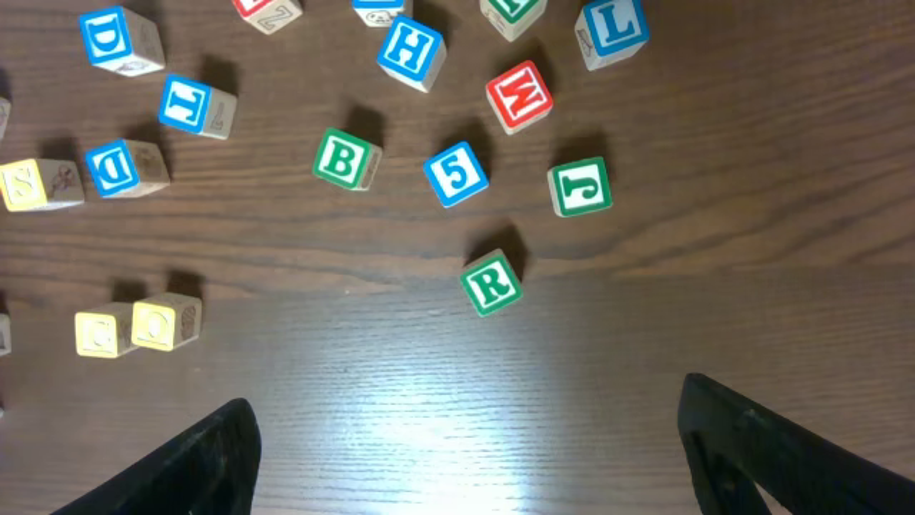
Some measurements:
[request] Which side of the blue block at (455, 173), right or left in the camera view, faces away from the blue-lettered cube at (198, 106)?
A) right B) left
[reply] A)
[request] Sliding the yellow-topped cube at (169, 312) away from the blue block at (455, 173)? Push it left or right, as the camera sees it?
A) right B) left
[reply] B)
[request] The blue-lettered cube at (198, 106) should sit in the middle of the final image. Trimming is not allowed, only adding canvas: which side, right or left?
A) left B) right
[reply] A)
[request] A graduated filter darkens the photo progressively toward its top edge. Which of the yellow-topped cube at (169, 312) or the blue block at (455, 173) gets darkened more?
A) the yellow-topped cube B) the blue block
[reply] B)
[request] A scanner reads this picture one horizontal line at a time, beginning with the bottom line. Which of the blue-lettered cube at (198, 106) or the yellow-topped cube at (169, 312) does it reach first?
A) the yellow-topped cube B) the blue-lettered cube
[reply] A)
